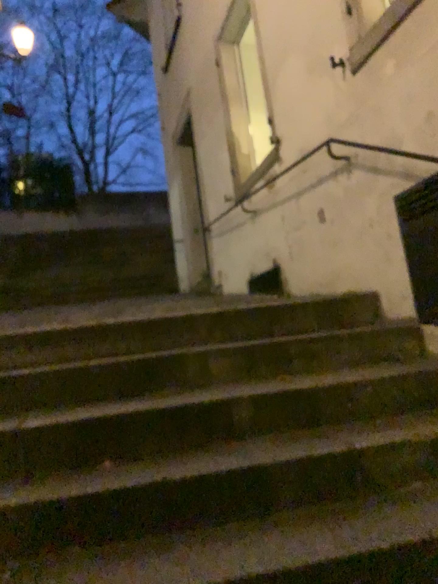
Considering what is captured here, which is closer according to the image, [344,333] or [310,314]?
[344,333]

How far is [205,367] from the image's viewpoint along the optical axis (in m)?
2.07

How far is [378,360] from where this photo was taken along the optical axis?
2152 mm

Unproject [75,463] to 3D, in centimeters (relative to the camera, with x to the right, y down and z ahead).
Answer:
(-48, 59, 165)

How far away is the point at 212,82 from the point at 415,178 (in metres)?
3.38

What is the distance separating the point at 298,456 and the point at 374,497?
0.25 m

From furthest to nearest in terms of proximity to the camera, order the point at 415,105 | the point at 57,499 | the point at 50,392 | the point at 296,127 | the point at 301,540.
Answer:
the point at 296,127 → the point at 415,105 → the point at 50,392 → the point at 57,499 → the point at 301,540

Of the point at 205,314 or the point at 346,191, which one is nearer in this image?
the point at 205,314

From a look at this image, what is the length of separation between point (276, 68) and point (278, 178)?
757 mm

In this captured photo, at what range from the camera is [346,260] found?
9.22ft

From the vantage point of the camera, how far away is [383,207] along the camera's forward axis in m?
2.41

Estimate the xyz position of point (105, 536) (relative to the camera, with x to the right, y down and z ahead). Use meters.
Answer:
(-0.31, 0.69, 1.36)

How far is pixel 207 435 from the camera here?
1.74 m

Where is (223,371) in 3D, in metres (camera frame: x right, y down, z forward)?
(0.02, 0.36, 2.04)

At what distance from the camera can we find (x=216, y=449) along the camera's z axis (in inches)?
67.1

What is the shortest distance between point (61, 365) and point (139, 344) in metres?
0.35

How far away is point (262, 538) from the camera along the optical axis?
1.31 metres

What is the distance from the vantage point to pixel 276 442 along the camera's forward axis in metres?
1.68

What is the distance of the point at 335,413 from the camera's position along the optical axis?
71.1 inches

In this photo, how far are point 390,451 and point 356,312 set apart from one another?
108 cm

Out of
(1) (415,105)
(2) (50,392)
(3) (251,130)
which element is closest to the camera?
(2) (50,392)

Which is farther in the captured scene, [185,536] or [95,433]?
[95,433]

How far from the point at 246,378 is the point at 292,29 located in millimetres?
2391
